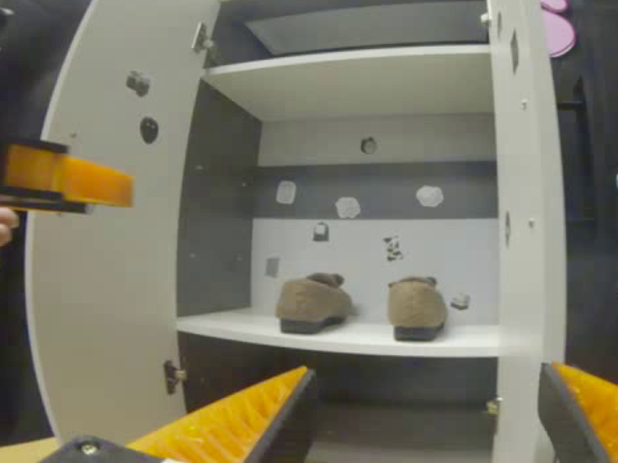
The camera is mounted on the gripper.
| lens-to-spot at (328, 176) distance | 83.7 centimeters. |
| the spot at (421, 373) distance to camera | 71.0 centimeters. |
| range to the spot at (418, 172) | 77.8 centimeters. |
